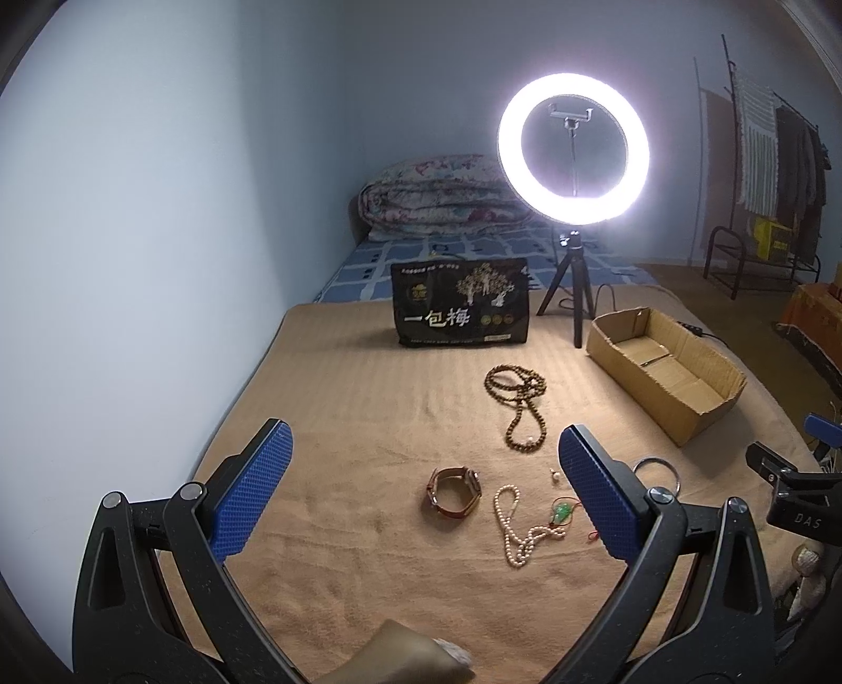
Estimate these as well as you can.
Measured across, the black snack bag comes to 14.6 cm.
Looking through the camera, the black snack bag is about 55.8 cm away.
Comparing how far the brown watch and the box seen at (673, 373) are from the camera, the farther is the box.
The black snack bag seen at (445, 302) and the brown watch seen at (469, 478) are 31.3 cm apart.
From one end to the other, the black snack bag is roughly 23.5 cm.
